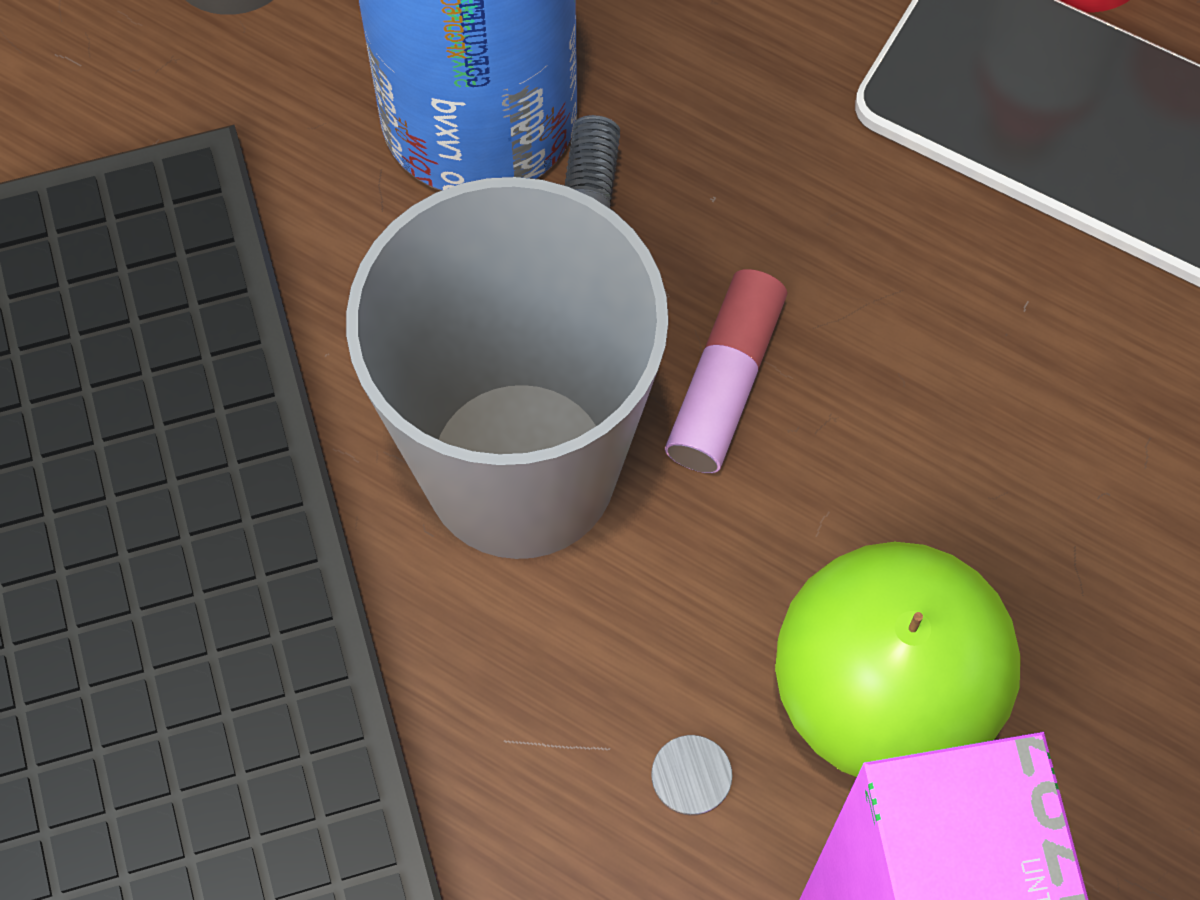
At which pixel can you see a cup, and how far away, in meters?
(510, 355), 0.637 meters

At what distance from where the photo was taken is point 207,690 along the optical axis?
600 millimetres

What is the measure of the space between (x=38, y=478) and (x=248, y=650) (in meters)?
0.088

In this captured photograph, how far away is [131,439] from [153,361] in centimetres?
2.7

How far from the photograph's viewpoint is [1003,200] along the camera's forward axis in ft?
2.244

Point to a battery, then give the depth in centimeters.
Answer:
[726, 371], 63.9 centimeters

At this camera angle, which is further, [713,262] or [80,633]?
[713,262]

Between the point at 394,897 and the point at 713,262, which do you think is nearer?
the point at 394,897

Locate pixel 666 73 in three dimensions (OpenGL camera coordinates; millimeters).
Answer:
(23, 129, -703)

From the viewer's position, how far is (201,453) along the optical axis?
0.629 metres

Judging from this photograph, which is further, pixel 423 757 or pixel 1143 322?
pixel 1143 322

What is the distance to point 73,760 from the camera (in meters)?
0.594

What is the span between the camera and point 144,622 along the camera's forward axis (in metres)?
0.608

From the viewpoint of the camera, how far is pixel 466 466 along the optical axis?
0.538 meters

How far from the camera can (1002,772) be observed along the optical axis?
0.436 m

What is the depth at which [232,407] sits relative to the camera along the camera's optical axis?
2.094 feet

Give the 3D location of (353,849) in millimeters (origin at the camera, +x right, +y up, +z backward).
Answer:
(-70, -113, -581)

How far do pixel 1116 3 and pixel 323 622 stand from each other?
34.7 cm

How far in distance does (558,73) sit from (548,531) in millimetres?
145
